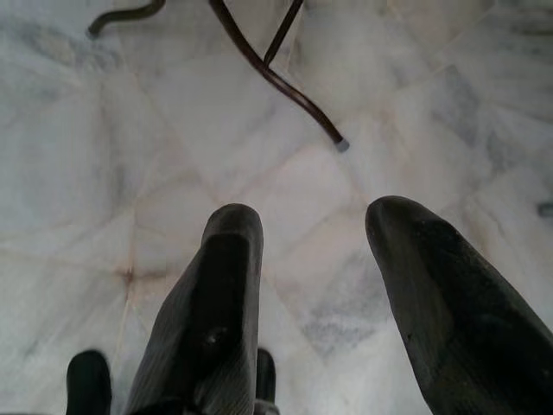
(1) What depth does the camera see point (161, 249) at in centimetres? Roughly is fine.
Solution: around 69 cm
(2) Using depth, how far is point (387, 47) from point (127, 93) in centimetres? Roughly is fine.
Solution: around 62 cm
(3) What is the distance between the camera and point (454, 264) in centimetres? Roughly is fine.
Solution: around 6 cm
